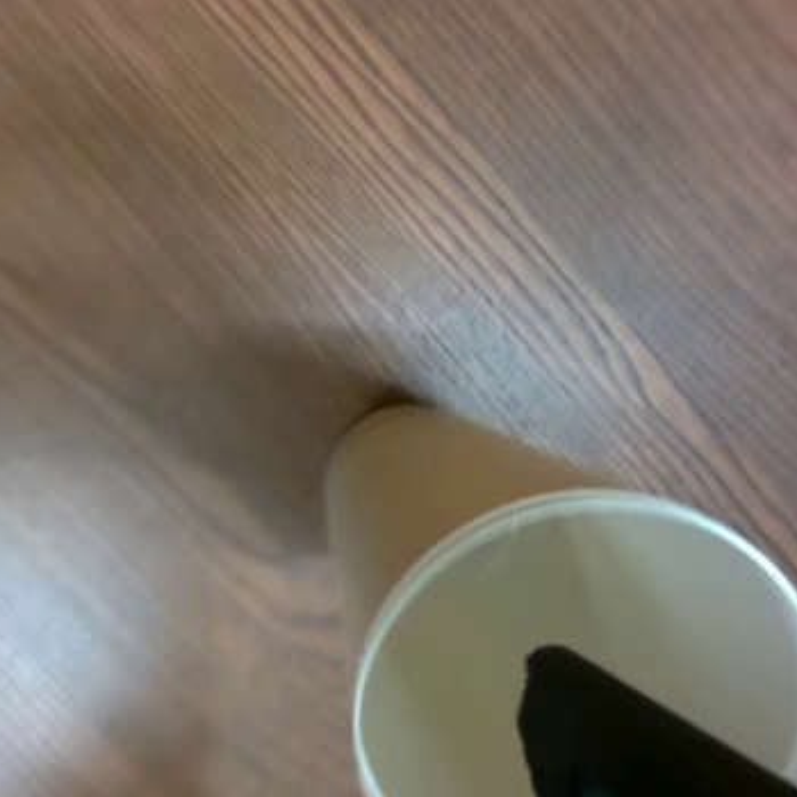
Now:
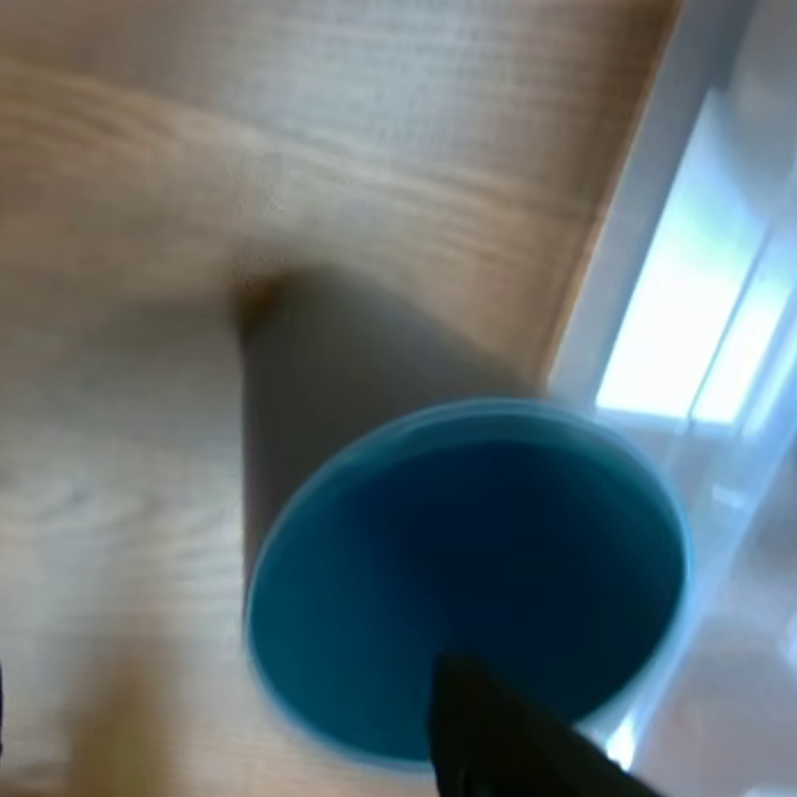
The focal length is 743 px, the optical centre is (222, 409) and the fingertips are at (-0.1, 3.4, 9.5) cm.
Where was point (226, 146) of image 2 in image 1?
[672, 425]
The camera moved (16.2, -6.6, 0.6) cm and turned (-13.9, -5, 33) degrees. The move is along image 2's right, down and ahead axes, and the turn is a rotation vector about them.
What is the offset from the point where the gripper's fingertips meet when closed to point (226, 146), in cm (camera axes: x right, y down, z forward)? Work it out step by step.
Match in image 1: (672, 425)
Lens distortion: small
Corrected for the turn = (672, 425) rotated by (13.9, 5, -33) degrees = (670, -57)
Shift in x = 670 - 226 = 444 px
Pixels from centre = 670 - 222 = 448 px
Depth = (focal length × move right - pixels from centre × move ahead) / shift = (743 × 16.2 - 448 × 0.6) / 444 = (12036.6 - 268.8) / 444 = 11767.8 / 444 = 26.5 cm
Right of the camera = (x - centre x) × depth / focal length = (226 - 222) × 26.5 / 743 = 0.1 cm
Down from the camera = (y - centre y) × depth / focal length = (146 - 409) × 26.5 / 743 = -9.4 cm
From the fingertips = (right, down, depth) - fingertips = (0.1, -9.4, 26.5) - (-0.1, 3.4, 9.5) = (0.2, -12.8, 17.0) cm
Is that point where the fingertips would close? no
